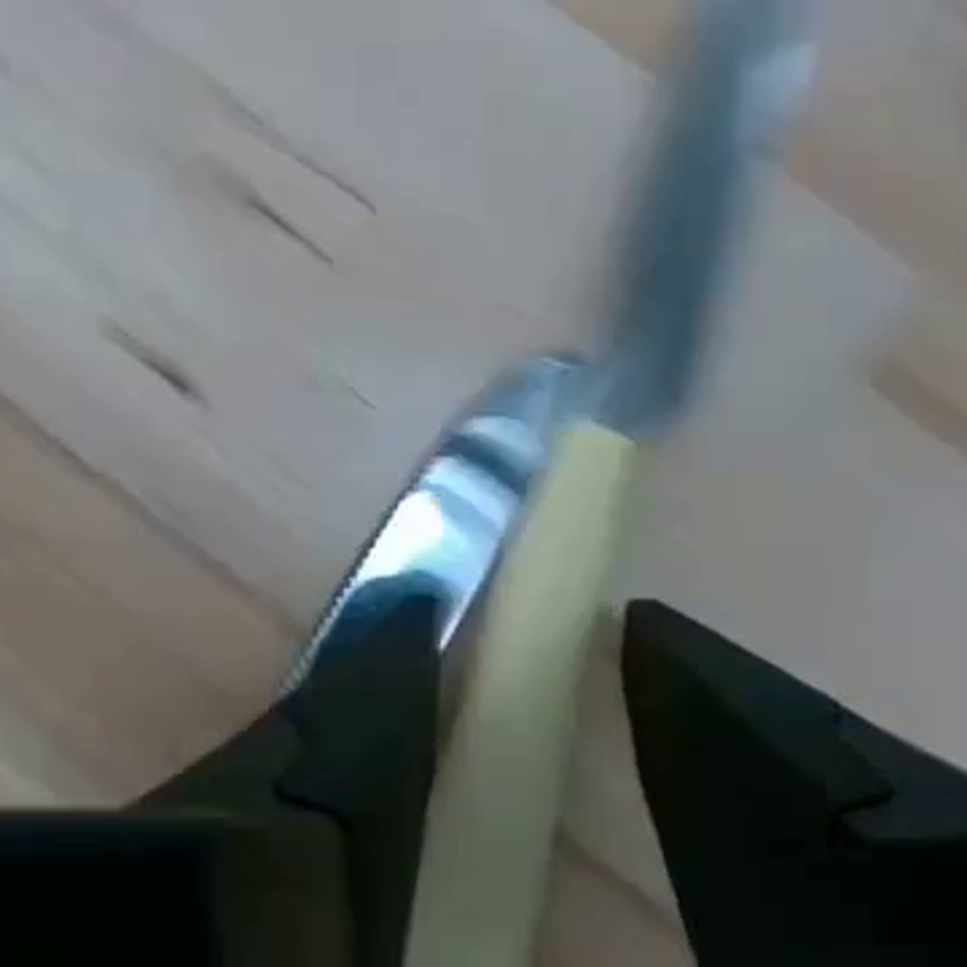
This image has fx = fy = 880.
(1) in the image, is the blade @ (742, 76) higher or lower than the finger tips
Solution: Higher.
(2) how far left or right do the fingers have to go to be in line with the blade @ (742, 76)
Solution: 2.9 cm to the right.
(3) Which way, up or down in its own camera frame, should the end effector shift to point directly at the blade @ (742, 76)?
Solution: Up.
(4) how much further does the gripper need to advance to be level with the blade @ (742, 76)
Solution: 3.6 cm.
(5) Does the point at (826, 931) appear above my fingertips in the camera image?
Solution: No.
